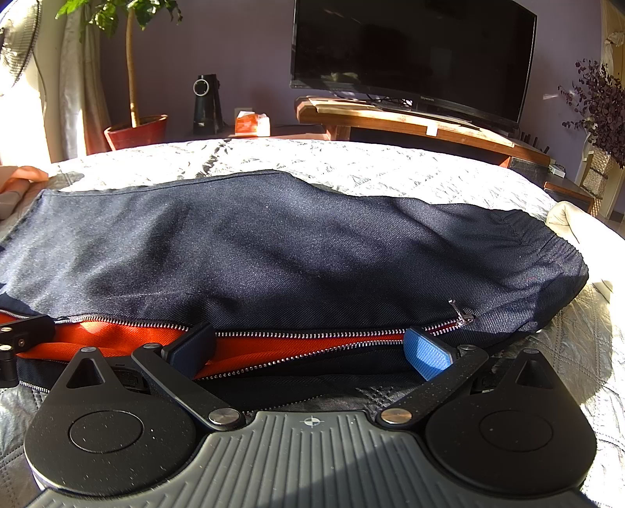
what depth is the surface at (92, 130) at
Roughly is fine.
~81 centimeters
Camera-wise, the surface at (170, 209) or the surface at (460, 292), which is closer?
the surface at (460, 292)
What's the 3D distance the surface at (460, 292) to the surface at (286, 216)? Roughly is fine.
~15 centimeters
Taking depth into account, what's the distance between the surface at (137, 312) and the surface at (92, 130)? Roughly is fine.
~114 centimeters
